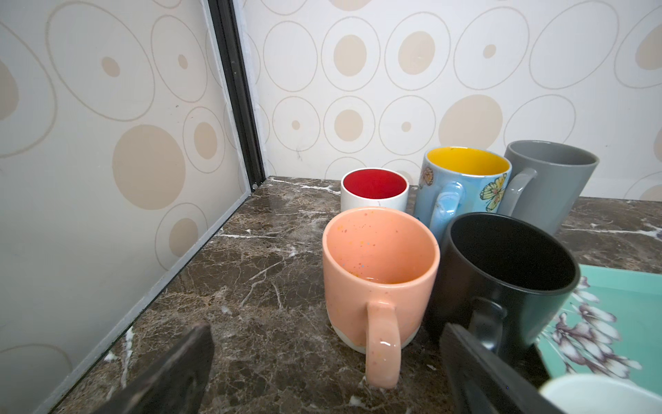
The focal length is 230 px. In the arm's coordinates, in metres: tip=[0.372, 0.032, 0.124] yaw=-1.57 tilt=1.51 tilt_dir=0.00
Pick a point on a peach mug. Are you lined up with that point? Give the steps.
Peach mug: at (376, 264)
Going straight down, the gripper lands: below the image
Error right in the image ≈ 0.047 m
Error up in the image ≈ 0.123 m
Image right, in the arm's axes = (cos(yaw), sin(yaw)) = (cos(-1.57), sin(-1.57)) = (0.001, -1.000)
Image up, in the arm's axes = (-sin(yaw), cos(yaw)) = (1.000, 0.001)
Move = error right × image right + error up × image up = 0.047 × (0.001, -1.000) + 0.123 × (1.000, 0.001) = (0.123, -0.047) m
Goal = tip + move = (0.372, 0.032) + (0.123, -0.047) = (0.495, -0.015) m
Length of the move = √(0.123² + (-0.047)²) = 0.132 m
Lined up (within 0.02 m)? 0.132 ≥ 0.02, so no
